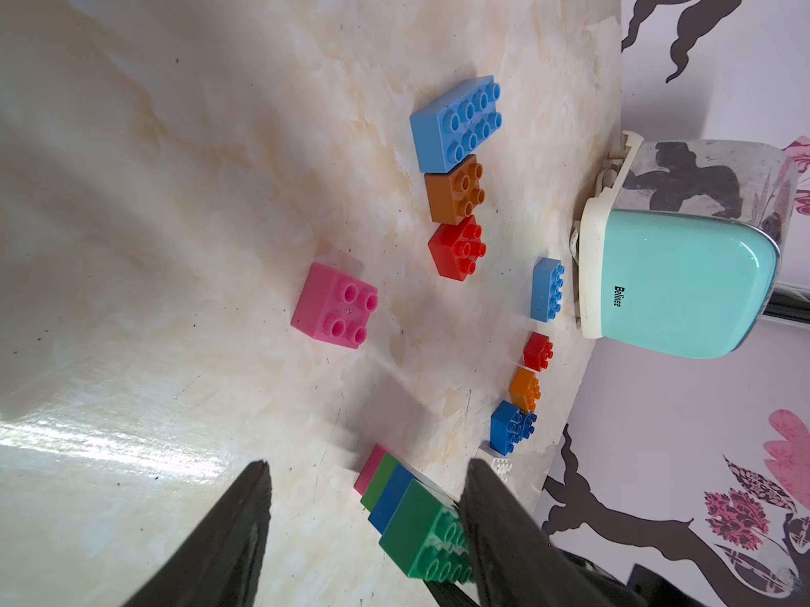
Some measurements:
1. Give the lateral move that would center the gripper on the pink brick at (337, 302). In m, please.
The left-right offset of the pink brick at (337, 302) with respect to the end effector is 0.011 meters left.
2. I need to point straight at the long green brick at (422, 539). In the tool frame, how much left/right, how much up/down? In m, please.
The sideways and vertical offset from the gripper's axis to the long green brick at (422, 539) is 0.026 meters right and 0.073 meters down.
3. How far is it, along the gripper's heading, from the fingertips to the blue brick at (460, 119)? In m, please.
The forward offset of the blue brick at (460, 119) from the gripper's fingertips along the gripper's axis is 0.146 meters.
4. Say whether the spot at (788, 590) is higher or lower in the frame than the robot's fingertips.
The spot at (788, 590) is lower in the frame.
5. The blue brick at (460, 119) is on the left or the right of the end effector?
To reach the blue brick at (460, 119), the hand has to go right.
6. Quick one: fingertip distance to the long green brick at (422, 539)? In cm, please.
Right now, the long green brick at (422, 539) is 8.2 centimeters from the gripper tips.
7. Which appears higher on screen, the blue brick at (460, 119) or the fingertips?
The blue brick at (460, 119) is higher in the picture.
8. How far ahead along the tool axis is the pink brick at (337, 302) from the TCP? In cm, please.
In the pointing direction, the distance still to close between the jaws and the pink brick at (337, 302) is 7.4 centimeters.
